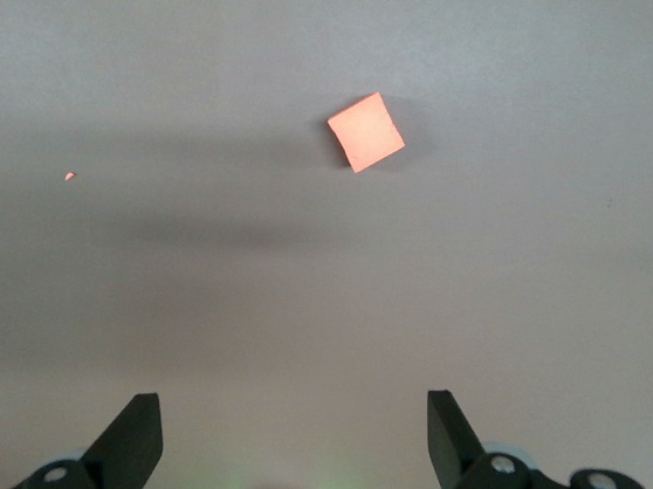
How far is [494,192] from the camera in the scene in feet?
1.745

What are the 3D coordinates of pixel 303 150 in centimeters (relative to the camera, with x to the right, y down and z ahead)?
(-2.7, -11.0, 52.4)

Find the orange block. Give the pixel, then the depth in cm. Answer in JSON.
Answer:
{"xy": [366, 133], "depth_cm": 49.6}

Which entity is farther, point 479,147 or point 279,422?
point 279,422

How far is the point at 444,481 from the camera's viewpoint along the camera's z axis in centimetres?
13.0

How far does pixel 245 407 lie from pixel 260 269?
0.207 meters

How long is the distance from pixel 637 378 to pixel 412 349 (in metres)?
0.302

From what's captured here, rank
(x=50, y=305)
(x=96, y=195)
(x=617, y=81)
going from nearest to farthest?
(x=617, y=81)
(x=96, y=195)
(x=50, y=305)

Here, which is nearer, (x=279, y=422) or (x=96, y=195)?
(x=96, y=195)

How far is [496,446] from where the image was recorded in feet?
2.101

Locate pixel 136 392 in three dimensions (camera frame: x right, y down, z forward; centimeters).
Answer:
(-26.4, 20.6, 63.0)

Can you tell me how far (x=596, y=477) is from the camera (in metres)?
0.098

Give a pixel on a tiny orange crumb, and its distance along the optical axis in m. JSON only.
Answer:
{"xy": [68, 176], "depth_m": 0.542}

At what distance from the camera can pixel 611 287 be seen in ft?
1.846

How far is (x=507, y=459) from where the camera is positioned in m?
0.105

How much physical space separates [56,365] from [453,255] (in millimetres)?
553

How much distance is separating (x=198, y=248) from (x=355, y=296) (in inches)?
8.10

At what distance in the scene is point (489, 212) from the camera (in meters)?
0.539

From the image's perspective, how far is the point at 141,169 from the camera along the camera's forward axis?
0.536 m
